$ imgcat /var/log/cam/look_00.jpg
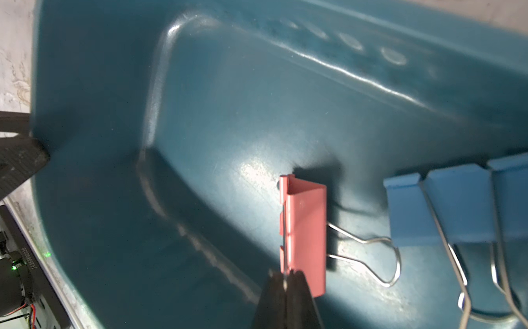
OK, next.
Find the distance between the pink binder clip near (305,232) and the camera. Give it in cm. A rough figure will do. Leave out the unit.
12
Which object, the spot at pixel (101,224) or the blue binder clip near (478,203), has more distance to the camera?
spot at pixel (101,224)
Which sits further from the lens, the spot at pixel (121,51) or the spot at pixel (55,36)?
spot at pixel (121,51)
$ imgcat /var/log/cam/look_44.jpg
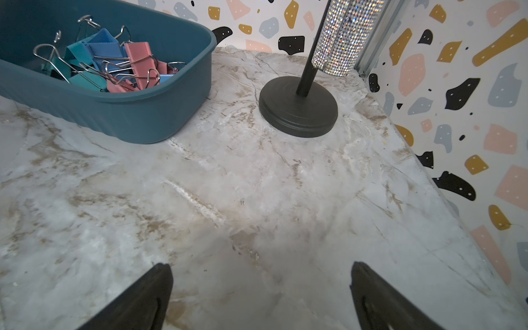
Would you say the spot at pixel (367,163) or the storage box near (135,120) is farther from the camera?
spot at pixel (367,163)
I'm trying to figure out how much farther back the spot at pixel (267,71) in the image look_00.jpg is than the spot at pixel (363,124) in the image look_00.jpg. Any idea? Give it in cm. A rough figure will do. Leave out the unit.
2
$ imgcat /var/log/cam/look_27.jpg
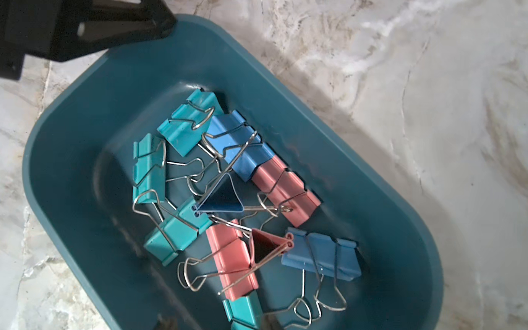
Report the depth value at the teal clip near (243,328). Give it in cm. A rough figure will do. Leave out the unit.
18
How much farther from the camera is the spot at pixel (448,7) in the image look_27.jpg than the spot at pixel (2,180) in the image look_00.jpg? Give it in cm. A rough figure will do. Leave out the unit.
12
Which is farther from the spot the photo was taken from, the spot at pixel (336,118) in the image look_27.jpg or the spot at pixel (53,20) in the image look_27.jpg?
spot at pixel (336,118) in the image look_27.jpg
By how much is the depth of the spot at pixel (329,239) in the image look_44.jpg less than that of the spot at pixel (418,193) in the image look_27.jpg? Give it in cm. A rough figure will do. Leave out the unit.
6
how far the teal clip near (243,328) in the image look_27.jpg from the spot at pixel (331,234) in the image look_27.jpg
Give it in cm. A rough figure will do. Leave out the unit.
9
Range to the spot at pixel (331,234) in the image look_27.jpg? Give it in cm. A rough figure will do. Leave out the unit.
21
